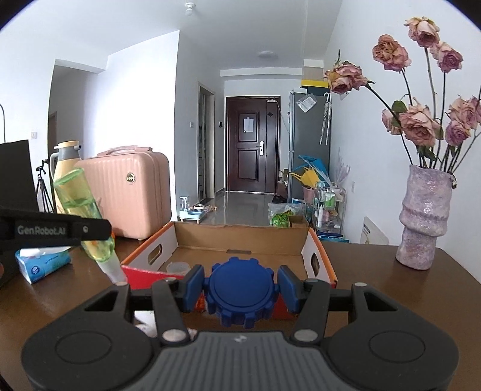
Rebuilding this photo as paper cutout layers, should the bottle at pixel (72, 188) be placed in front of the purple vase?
yes
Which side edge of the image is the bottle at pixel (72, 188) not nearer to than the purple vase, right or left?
right
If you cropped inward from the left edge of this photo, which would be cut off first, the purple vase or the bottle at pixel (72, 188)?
the bottle
